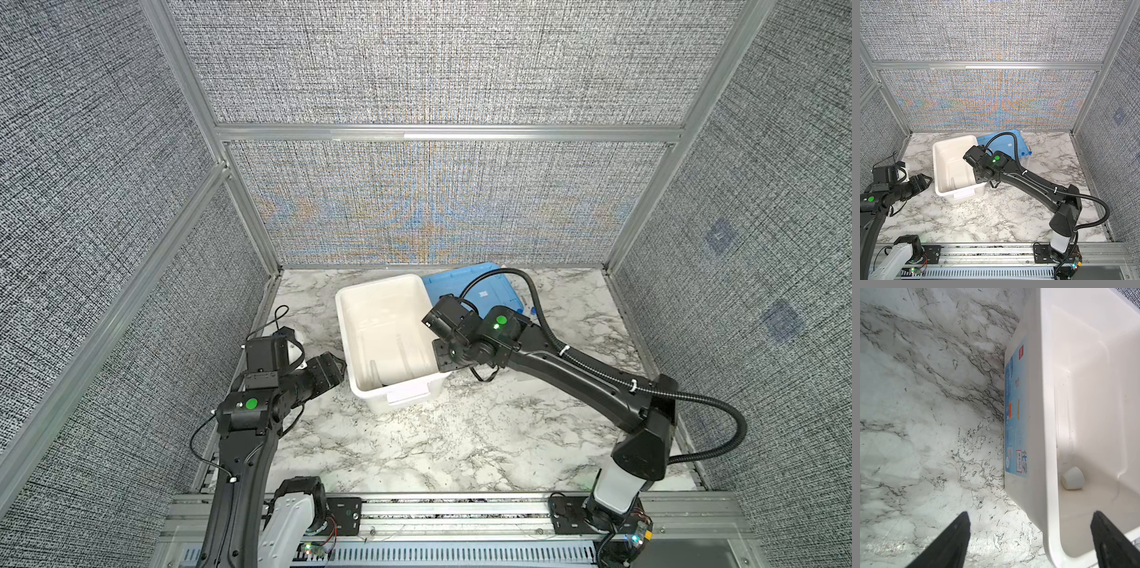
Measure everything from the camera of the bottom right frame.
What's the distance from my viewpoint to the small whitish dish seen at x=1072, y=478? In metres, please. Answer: approximately 0.310 metres
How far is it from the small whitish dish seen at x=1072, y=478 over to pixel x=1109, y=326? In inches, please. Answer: approximately 11.2 inches
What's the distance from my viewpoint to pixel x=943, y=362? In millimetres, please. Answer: approximately 287 millimetres
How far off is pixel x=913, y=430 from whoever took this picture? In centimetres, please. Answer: approximately 26.1 centimetres
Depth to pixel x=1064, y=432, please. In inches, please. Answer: approximately 14.0 inches
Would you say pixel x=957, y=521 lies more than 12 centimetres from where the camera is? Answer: no
